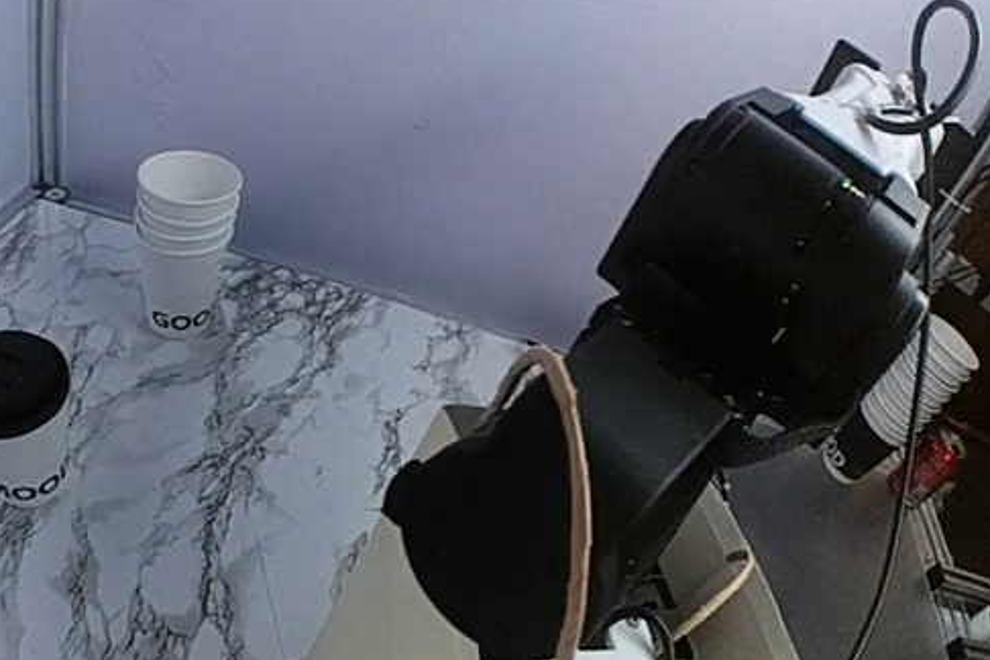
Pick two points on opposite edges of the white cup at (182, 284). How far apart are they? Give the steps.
True size ~ 6.7 cm
Opposite edges: (143, 287), (217, 283)
Size in the image = sqrt((217 - 143)**2 + (287 - 283)**2) = 74 px
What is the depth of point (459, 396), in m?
0.674
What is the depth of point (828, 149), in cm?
16.5
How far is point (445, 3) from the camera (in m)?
0.587
